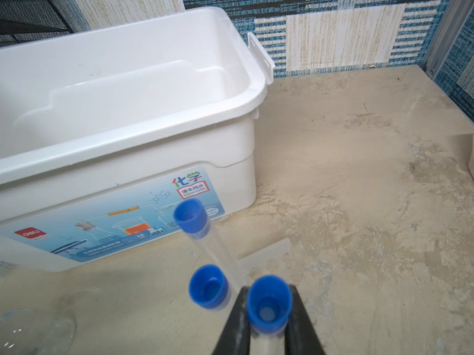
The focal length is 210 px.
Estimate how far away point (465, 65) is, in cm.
44.3
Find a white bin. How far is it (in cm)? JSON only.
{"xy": [109, 112], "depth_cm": 32.5}
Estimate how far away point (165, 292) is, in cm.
24.4
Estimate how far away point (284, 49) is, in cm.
49.6
